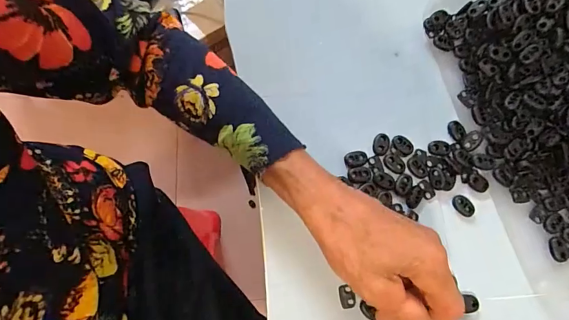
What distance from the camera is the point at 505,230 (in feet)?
1.11

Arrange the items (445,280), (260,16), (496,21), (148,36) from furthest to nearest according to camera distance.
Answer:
(260,16) > (496,21) > (148,36) > (445,280)

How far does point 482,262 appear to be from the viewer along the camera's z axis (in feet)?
1.09

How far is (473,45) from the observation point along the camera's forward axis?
0.37 metres

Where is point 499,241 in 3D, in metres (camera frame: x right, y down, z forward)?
(0.199, 0.075, 0.337)

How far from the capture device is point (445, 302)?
0.24 m

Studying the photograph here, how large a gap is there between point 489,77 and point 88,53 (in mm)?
357

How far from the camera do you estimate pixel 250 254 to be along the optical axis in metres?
1.02

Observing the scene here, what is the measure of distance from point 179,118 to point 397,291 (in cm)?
21.1

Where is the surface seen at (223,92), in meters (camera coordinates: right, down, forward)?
(-0.048, -0.052, 0.282)

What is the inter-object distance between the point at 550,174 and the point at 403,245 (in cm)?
21.1

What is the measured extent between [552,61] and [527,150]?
8.7cm

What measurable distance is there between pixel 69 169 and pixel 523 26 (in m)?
0.47

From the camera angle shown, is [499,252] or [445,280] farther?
[499,252]

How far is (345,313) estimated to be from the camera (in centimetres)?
31.1

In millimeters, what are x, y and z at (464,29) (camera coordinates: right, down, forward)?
(183, -133, 368)

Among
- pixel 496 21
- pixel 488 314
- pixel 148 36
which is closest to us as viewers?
pixel 148 36

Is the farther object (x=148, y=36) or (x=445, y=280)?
(x=148, y=36)

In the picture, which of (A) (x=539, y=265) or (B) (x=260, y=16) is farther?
(B) (x=260, y=16)

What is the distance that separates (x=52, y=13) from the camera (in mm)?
228

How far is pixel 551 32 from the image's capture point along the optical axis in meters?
0.34

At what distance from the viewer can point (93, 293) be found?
310 mm

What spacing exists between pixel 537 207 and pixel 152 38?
0.37 metres
